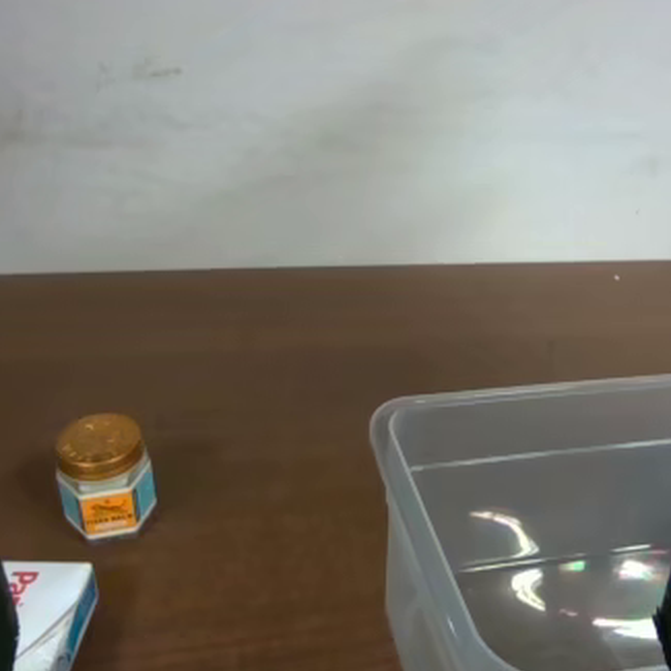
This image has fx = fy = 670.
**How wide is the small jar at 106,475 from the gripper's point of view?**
About 42 mm.

